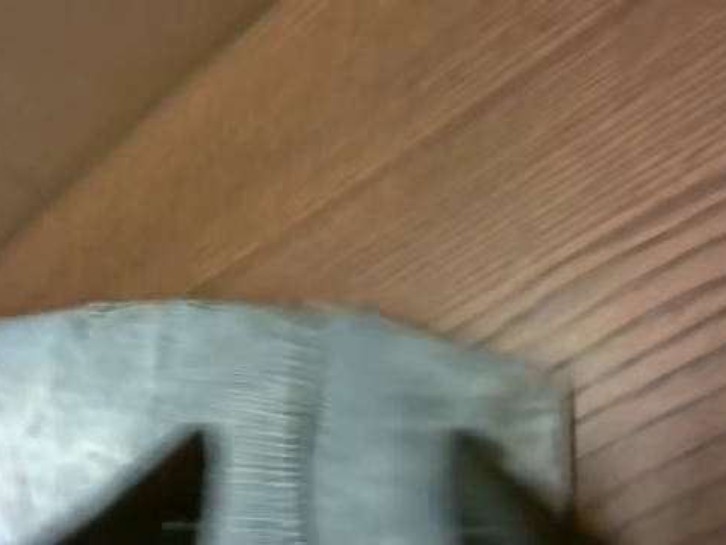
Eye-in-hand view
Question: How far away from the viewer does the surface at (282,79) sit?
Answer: Around 30.2 centimeters

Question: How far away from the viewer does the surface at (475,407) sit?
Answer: Around 19.2 centimeters

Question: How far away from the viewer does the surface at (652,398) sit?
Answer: Around 17.0 centimeters

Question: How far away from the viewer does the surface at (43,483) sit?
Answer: Around 28.7 centimeters

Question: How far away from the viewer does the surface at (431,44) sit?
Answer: Around 25.8 centimeters

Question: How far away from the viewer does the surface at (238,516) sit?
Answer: Around 22.1 centimeters

